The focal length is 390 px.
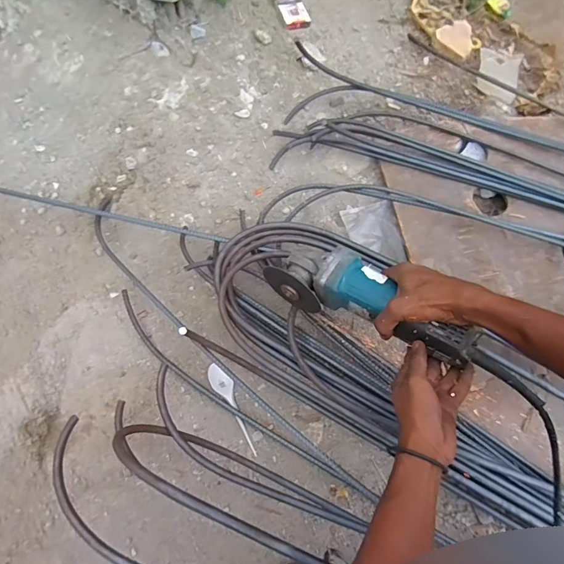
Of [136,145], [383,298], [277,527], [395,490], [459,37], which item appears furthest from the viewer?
[459,37]

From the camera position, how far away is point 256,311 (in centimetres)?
60.0

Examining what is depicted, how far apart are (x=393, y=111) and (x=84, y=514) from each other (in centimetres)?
87.4

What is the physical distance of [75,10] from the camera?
78.6 cm

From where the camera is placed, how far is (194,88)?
2.520 feet

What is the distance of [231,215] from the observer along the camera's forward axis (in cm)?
72.1

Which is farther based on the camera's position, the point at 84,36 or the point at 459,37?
the point at 459,37

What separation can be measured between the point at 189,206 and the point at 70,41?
0.422 m

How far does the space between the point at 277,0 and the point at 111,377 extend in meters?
0.871

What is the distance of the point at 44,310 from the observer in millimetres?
681

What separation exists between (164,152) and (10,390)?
0.482 meters

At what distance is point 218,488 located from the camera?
1.836ft

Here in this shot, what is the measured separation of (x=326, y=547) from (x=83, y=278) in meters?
0.568

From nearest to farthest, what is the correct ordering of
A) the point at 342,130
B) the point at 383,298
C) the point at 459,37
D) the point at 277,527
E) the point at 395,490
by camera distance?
the point at 395,490 < the point at 383,298 < the point at 277,527 < the point at 342,130 < the point at 459,37

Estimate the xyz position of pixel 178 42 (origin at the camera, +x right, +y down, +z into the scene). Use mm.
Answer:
(-203, -469, 783)

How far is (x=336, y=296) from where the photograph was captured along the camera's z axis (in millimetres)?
494

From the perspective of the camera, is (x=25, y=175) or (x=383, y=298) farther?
(x=25, y=175)

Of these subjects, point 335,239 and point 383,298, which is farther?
point 335,239

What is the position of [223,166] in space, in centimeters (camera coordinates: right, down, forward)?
(-10.9, -21.7, 74.3)

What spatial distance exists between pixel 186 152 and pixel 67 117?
0.270 metres

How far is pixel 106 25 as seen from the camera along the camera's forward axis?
0.781m

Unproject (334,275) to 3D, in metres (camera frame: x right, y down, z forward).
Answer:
(0.066, -0.008, 0.491)

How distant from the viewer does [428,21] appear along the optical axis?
36.93 inches
